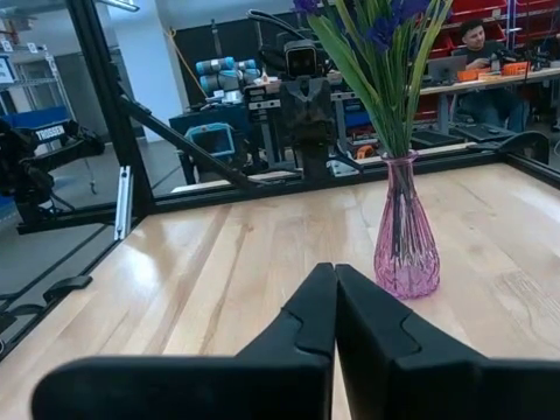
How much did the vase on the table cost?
I can't tell the vase's price from what I see.
Roughly how far is point 368,36 from point 217,99 in the actual scene, in feet? Round it. Just the number.
10
What's the camera's distance to point 418,42, in feet? Round it. Just the number.
1
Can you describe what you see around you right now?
I'm looking across a light wooden tabletop, with my dark gripper fingers at the bottom of the view and a vase of flowers standing ahead of them. Behind the table is a workshop-like room with a black frame, robotic equipment and red bins. A person is sitting at a bench in the background on the right.
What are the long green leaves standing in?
In the pink glass vase.
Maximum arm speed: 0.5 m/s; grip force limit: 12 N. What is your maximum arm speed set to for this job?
0.5 m/s.
